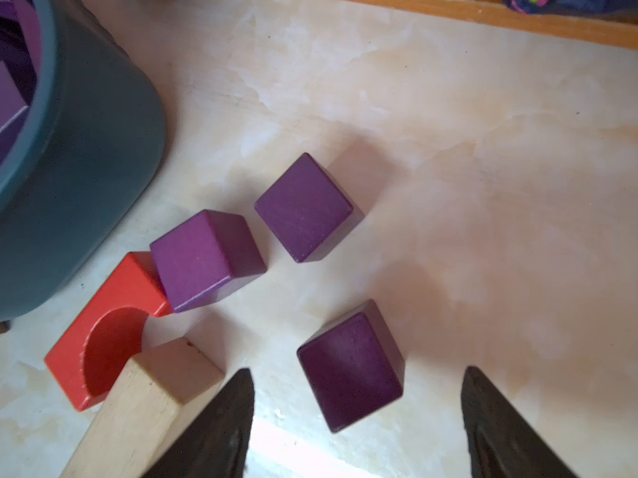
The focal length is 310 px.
In a straight line, how far is the shallow teal plastic bin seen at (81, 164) from the fingertips?
0.123 metres
Under 0.04 metres from my fingertips to the matte dark-purple cube seen at (208, 260)?
nope
Please estimate the fingertips' distance from the purple cube seen at (350, 357).
0.015 metres
